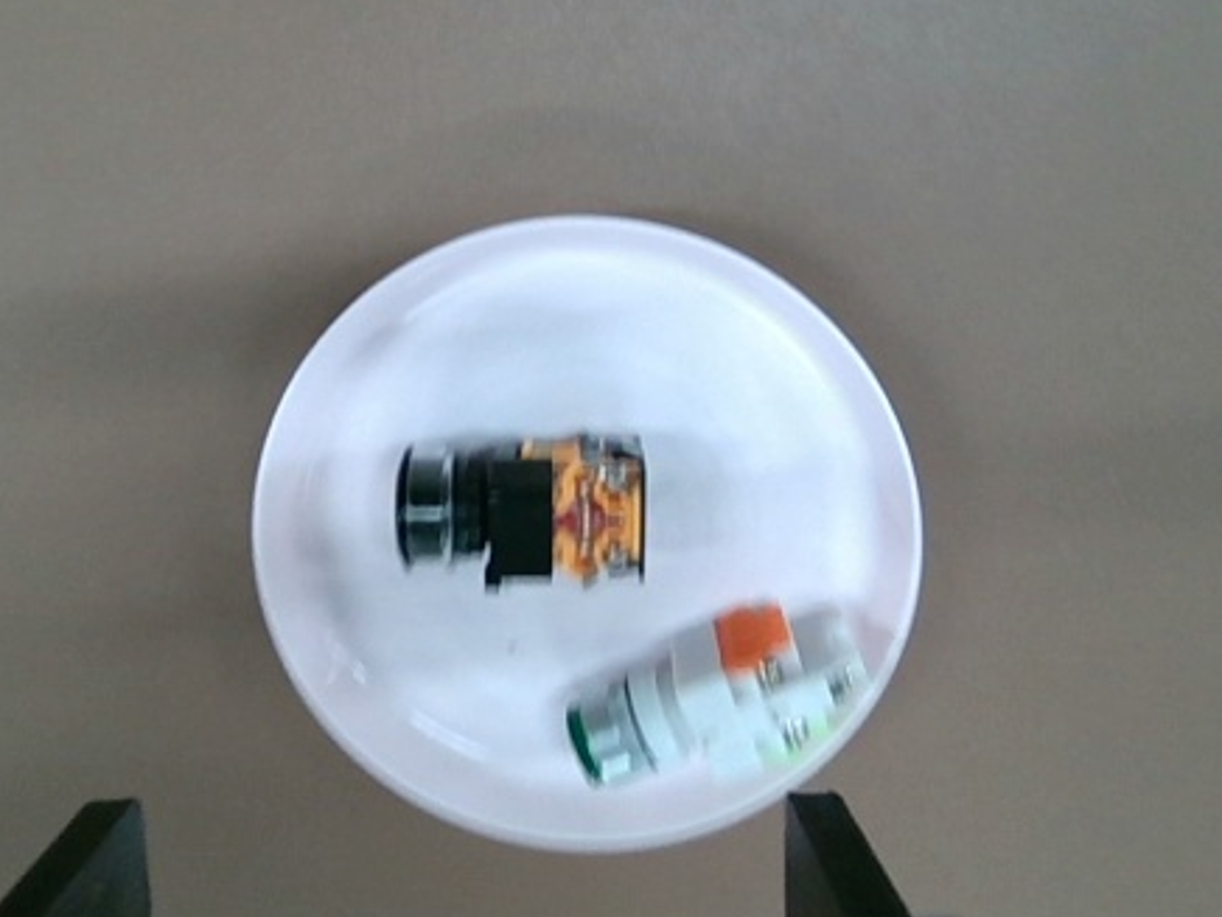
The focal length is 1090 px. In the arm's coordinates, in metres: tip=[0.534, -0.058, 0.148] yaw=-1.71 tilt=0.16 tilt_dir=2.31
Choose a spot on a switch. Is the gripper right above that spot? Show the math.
Switch: at (522, 514)
Where the gripper would land: (538, 531)
Error right in the image ≈ -0.004 m
Error up in the image ≈ 0.005 m
Image right, in the arm's axes = (cos(yaw), sin(yaw)) = (cos(-1.71), sin(-1.71)) = (-0.139, -0.990)
Image up, in the arm's axes = (-sin(yaw), cos(yaw)) = (0.990, -0.139)
Move = error right × image right + error up × image up = -0.004 × (-0.139, -0.990) + 0.005 × (0.990, -0.139) = (0.006, 0.003) m
New position = tip + move = (0.534, -0.058) + (0.006, 0.003) = (0.540, -0.055) m
Distance to move = √(0.006² + 0.003²) = 0.007 m
Lined up (within 0.02 m)? 0.007 < 0.02, so yes
